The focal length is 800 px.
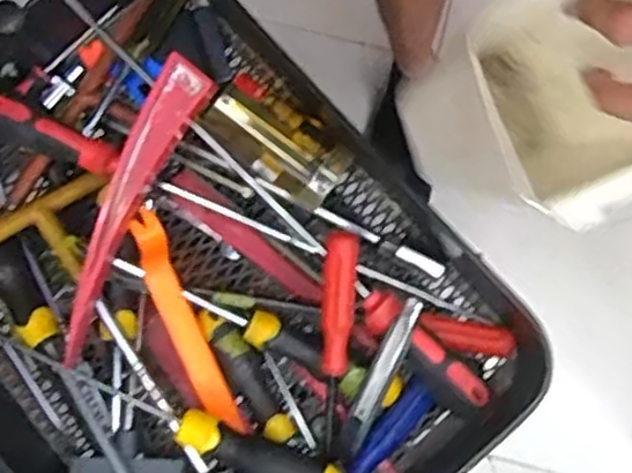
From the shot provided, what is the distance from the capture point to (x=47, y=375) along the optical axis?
1.891 feet

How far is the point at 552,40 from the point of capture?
0.46 meters

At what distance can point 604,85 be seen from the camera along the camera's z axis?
16.44 inches

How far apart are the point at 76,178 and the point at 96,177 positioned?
0.044 ft

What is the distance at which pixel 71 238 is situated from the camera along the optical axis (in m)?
0.55

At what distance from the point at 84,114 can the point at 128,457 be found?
24.7cm

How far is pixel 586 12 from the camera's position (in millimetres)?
414

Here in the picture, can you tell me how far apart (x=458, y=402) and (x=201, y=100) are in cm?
27.4

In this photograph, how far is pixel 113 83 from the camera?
591 mm

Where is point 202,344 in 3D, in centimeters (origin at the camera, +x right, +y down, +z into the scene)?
(-7.7, 7.3, 55.2)

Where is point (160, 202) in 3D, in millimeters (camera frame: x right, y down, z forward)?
(-115, -26, 586)

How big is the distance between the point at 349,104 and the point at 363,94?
1.88 inches

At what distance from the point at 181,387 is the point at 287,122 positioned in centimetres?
20.3

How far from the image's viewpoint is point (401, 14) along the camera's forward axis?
1027 millimetres

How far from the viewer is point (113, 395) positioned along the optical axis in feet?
1.80

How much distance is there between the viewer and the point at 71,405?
0.58 metres

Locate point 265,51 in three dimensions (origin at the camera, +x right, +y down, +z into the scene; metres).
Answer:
(-0.040, -0.146, 0.617)

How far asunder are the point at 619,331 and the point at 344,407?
0.86 metres
